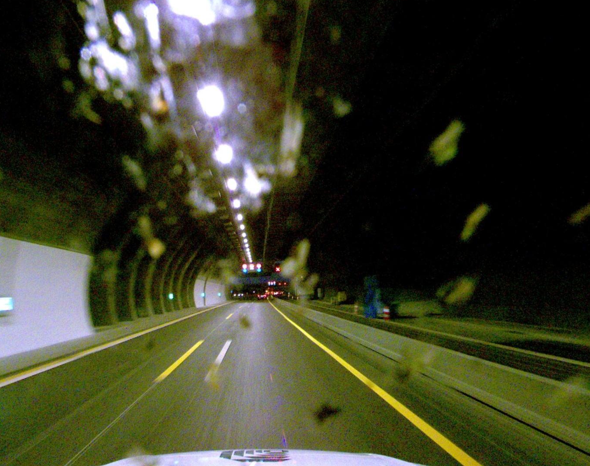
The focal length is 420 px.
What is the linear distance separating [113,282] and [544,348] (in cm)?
1611

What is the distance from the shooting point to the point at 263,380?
6.96 m

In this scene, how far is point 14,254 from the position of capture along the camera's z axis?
33.9 feet

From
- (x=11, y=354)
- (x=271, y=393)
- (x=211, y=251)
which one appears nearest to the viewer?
(x=271, y=393)

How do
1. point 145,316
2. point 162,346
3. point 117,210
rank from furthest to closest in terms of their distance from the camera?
point 145,316
point 117,210
point 162,346

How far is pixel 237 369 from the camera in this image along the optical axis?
7.95 m

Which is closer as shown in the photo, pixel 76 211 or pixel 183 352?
pixel 183 352

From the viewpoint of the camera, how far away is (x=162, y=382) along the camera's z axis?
22.2ft

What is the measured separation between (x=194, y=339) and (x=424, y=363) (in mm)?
8050

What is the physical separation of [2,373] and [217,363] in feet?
13.5

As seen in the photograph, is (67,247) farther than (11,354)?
Yes

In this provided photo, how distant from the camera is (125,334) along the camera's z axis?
571 inches

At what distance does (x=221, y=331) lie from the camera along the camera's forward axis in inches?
634

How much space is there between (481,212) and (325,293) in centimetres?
4766

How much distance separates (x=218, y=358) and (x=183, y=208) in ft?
50.1

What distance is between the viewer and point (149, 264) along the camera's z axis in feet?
79.3

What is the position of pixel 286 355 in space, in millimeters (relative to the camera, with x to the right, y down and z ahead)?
(-249, 2893, 9838)

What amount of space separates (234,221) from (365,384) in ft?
92.2

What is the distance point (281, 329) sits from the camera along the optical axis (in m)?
16.8

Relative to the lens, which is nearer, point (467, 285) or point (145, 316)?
point (467, 285)

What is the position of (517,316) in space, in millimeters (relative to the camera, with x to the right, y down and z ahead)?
(8585, 3293, 17325)

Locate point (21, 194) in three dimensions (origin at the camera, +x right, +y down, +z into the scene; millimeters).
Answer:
(-6761, -968, 9888)

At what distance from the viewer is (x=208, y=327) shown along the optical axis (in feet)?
58.9
